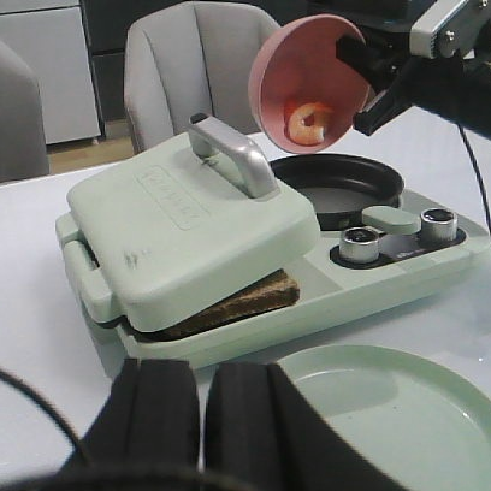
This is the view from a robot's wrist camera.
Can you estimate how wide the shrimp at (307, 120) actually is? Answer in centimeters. 4.3 cm
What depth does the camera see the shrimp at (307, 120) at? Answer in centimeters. 61.5 cm
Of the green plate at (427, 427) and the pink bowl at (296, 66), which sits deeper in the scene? The pink bowl
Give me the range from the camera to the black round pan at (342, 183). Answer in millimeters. 674 mm
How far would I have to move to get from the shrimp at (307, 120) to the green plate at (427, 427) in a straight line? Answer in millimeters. 334 mm
